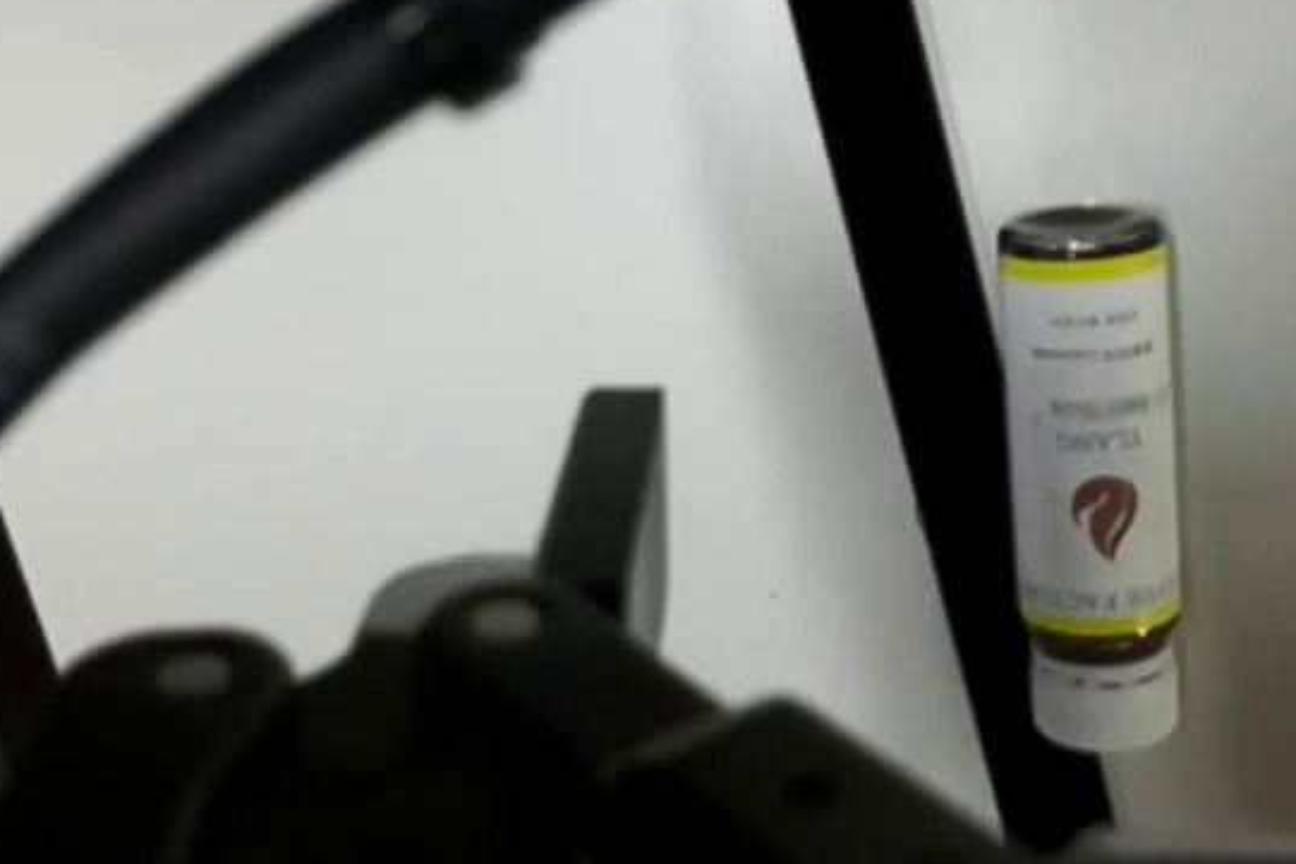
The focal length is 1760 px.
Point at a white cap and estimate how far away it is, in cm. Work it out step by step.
Pixel: (1100, 704)
Edge pixels: (1032, 705), (1178, 692)
Size in the image = √((1178 - 1032)² + (705 - 692)²) = 147 px
Physical size ≈ 2.1 cm
Distance = focal length × physical size / size in the image = 1760 × 2.1 / 147 = 25.1 cm
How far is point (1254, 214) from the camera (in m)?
0.259
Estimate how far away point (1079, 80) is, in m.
0.259
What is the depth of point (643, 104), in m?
0.270
